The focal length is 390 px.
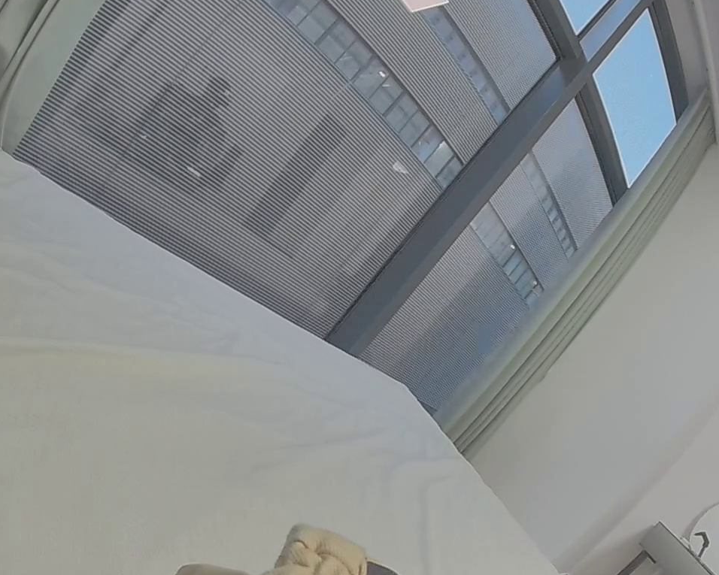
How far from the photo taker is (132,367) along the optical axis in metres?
0.443

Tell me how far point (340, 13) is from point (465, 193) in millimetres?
778

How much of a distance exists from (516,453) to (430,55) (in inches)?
75.26

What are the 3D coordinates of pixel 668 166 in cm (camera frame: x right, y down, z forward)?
(167.2, -73.3, 181.9)

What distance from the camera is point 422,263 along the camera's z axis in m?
1.486

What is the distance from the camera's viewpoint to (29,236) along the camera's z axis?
518 millimetres

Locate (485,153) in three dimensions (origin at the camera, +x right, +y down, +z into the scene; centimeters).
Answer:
(50.4, -55.1, 154.5)

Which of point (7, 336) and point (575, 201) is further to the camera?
point (575, 201)

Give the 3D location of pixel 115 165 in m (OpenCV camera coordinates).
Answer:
(-0.683, -0.373, 0.999)

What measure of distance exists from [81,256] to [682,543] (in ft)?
8.988

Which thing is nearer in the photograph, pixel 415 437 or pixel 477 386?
pixel 415 437

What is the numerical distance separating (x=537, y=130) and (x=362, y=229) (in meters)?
0.816

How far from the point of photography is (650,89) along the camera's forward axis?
177.3cm

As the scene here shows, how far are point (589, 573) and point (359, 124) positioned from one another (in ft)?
8.245

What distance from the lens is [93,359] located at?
397 mm

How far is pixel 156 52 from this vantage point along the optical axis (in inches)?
36.56

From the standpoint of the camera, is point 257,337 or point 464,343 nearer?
point 257,337

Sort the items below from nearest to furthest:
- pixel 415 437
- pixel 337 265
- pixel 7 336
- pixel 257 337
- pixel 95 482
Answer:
1. pixel 95 482
2. pixel 7 336
3. pixel 257 337
4. pixel 415 437
5. pixel 337 265

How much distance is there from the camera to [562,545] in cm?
161.2

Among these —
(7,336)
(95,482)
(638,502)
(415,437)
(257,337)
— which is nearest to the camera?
(95,482)

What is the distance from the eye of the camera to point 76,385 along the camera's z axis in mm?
343

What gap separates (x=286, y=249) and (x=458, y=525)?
40.48 inches

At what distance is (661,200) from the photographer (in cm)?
189.8
